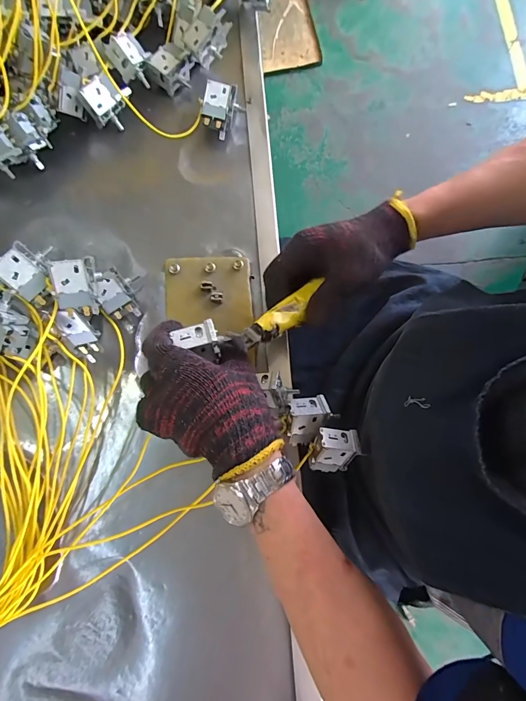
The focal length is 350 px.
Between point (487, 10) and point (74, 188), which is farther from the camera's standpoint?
point (487, 10)

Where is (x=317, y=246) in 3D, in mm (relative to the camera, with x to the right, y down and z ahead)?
(48, -92, 316)

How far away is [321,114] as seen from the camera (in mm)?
1358

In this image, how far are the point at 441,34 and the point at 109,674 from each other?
204.4 centimetres

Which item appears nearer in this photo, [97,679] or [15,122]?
[97,679]

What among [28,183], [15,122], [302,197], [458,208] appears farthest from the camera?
[302,197]

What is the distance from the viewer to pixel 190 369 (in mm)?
278

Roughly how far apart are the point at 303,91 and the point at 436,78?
0.503 m

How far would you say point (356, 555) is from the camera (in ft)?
1.341

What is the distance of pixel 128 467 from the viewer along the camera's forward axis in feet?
1.195

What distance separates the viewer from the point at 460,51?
1374 mm

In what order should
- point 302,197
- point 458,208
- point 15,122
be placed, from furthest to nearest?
point 302,197
point 15,122
point 458,208

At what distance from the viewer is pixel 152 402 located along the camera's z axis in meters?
0.293

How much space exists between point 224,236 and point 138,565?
370 millimetres

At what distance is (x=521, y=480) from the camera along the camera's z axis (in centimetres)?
20.8

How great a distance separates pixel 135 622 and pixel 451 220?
1.607 ft

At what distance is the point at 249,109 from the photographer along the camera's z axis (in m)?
0.465

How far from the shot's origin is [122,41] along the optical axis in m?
0.427

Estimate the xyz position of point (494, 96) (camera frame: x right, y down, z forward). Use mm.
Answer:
(866, -950, 1354)

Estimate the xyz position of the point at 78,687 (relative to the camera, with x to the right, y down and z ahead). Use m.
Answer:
(-0.178, 0.325, 0.328)

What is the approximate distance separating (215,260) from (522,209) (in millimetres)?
304

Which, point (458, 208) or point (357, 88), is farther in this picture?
point (357, 88)

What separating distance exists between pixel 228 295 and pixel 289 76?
53.67 inches
